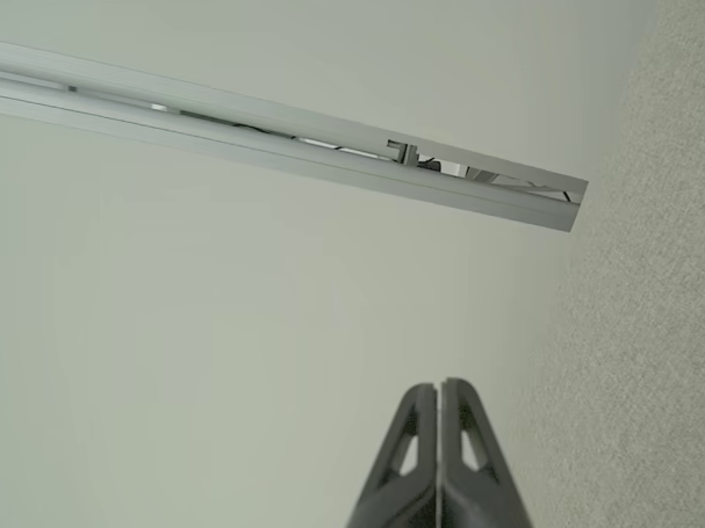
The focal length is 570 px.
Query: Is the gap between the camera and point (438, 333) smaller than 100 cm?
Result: Yes
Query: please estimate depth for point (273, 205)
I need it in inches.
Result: 29 in
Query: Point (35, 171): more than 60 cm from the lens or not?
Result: Yes
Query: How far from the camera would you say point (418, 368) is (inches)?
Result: 31 in
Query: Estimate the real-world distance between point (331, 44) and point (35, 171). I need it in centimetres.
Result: 38 cm
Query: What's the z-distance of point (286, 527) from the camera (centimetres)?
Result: 90 cm
